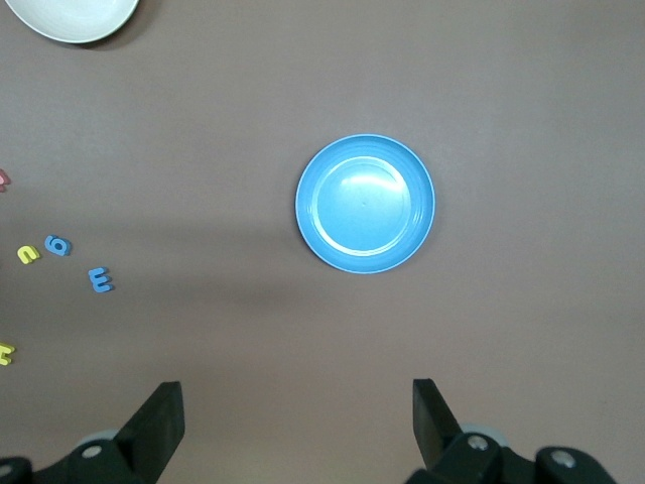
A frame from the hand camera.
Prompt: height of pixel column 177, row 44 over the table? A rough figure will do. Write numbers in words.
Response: Zero centimetres

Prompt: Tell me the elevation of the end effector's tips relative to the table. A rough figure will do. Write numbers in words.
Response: Forty-two centimetres

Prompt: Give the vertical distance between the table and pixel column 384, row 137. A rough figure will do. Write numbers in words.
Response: Two centimetres

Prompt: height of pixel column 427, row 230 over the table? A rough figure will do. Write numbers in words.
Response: Two centimetres

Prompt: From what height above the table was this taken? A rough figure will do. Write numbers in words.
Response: Fifty-eight centimetres

